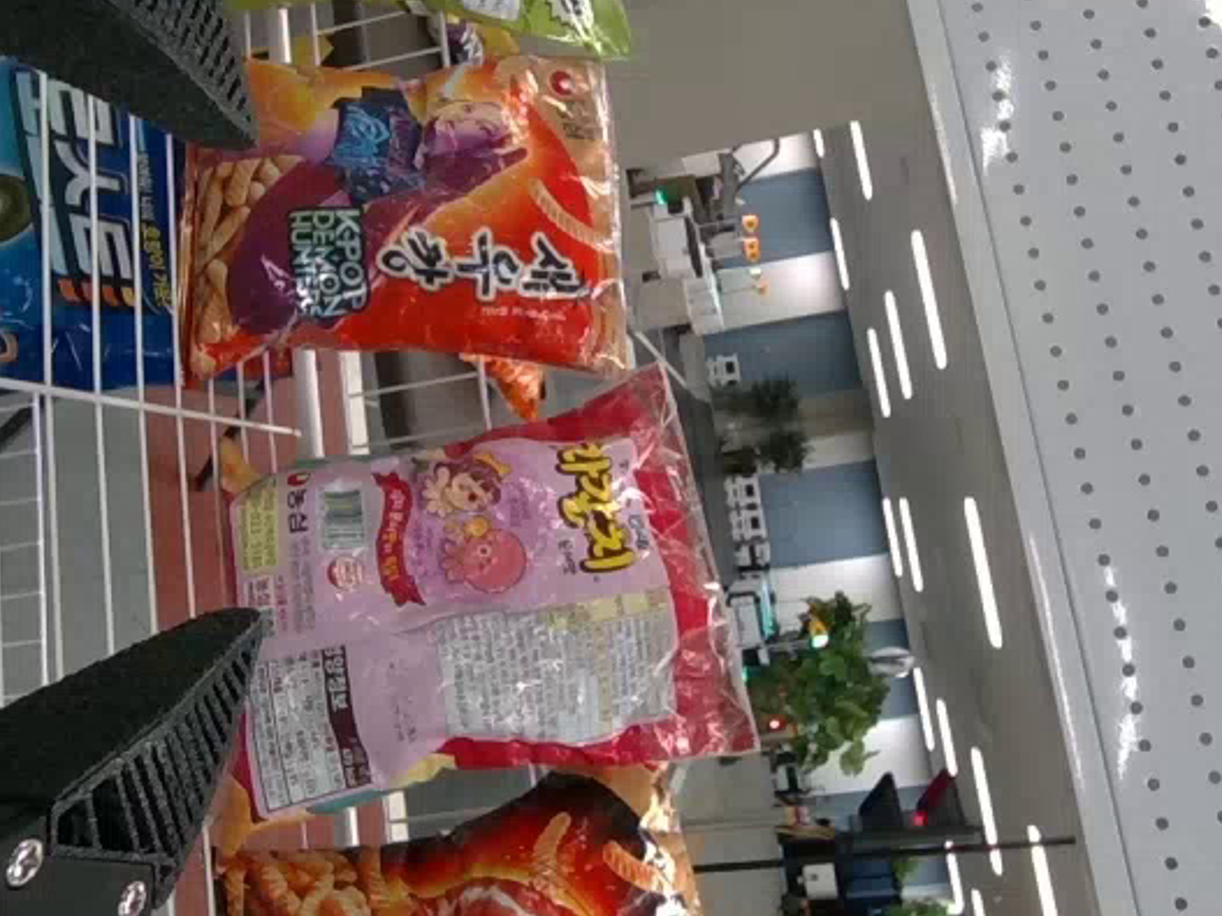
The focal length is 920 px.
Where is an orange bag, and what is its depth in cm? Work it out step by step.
Pixel: (434, 212)
Endpoints: (183, 223), (617, 211)
Span in the image = √((617 - 183)² + (223 - 211)²) = 434 px
Physical span ≈ 19.5 cm
Depth = focal length × physical span / span in the image = 920 × 19.5 / 434 = 41.3 cm
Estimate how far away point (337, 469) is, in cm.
39.2
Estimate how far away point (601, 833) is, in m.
0.387
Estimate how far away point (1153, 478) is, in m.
0.400
